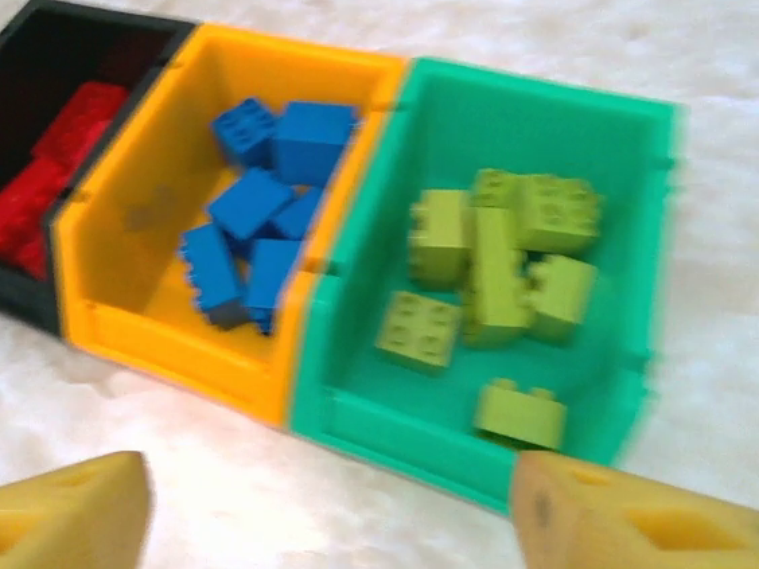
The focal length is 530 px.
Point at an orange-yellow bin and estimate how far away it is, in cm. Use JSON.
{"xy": [167, 340], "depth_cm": 24.1}
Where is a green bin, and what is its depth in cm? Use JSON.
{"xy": [409, 423], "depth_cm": 20.9}
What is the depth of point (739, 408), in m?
0.240
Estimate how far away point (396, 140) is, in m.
0.234
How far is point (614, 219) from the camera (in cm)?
24.1
